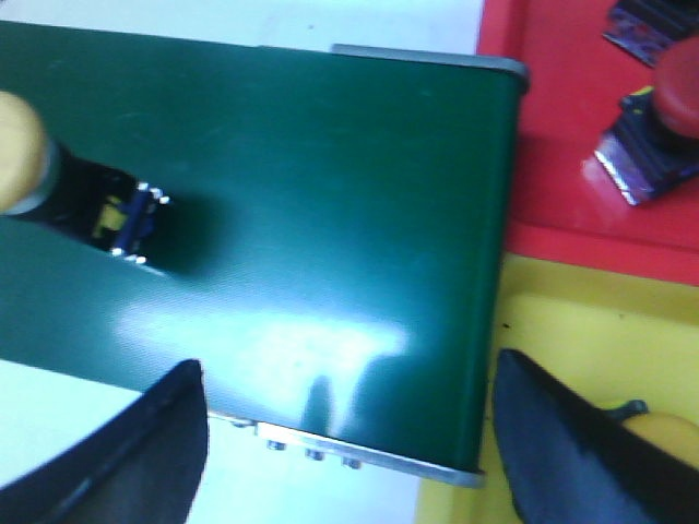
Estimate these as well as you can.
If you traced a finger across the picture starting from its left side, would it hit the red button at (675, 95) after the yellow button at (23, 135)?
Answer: Yes
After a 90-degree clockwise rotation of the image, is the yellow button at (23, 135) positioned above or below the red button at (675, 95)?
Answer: Above
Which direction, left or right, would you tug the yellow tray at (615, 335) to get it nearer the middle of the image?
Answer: Left
